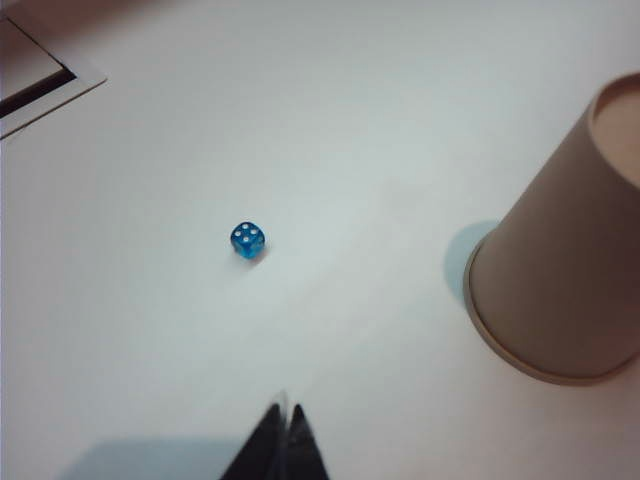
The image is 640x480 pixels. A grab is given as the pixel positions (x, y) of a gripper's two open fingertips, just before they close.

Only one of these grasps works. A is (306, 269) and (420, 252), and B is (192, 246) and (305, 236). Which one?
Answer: B

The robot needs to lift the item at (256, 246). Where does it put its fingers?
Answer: [[209, 256], [287, 234]]

